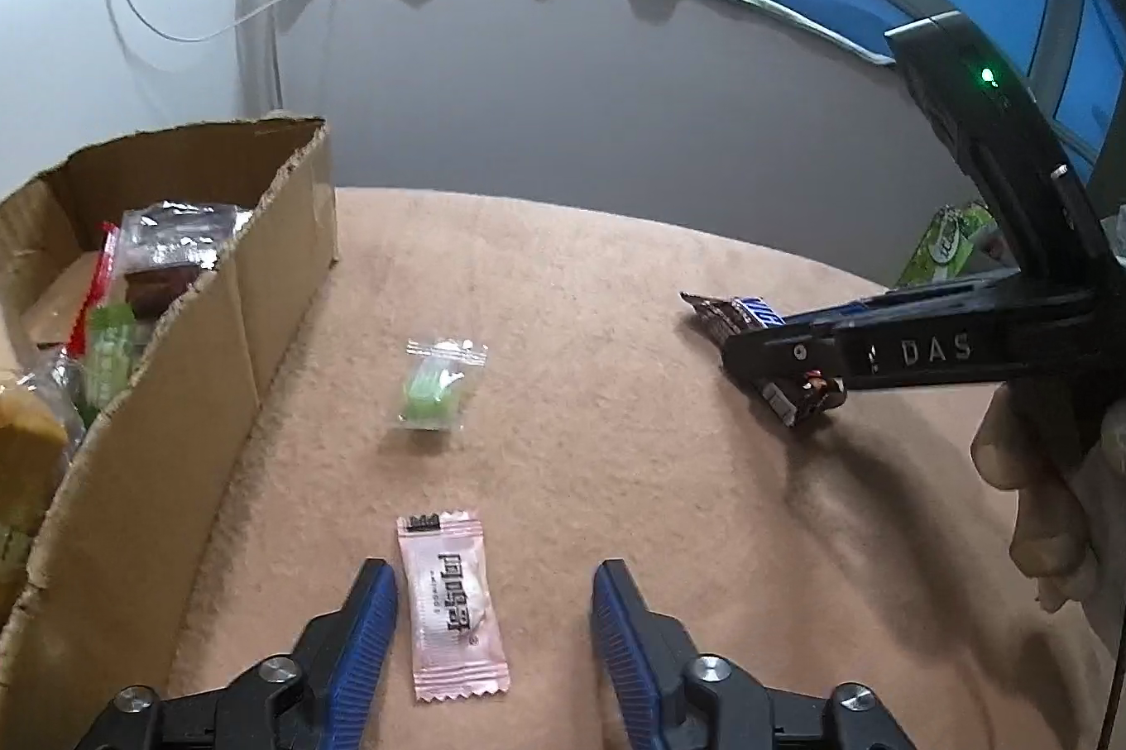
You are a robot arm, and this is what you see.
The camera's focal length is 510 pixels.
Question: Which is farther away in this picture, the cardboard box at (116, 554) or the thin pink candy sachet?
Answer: The thin pink candy sachet

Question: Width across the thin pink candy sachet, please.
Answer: Approx. 2.0 cm

